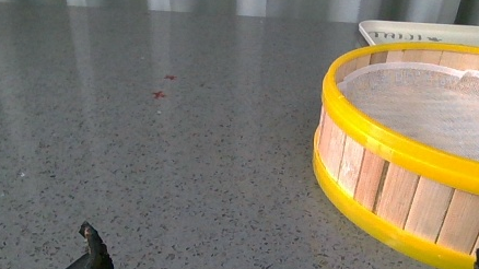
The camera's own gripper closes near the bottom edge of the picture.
**Distance of the steamer basket near 432,201 from the gripper fingertips?
A. 0.149m B. 0.270m C. 0.491m D. 0.082m**
A.

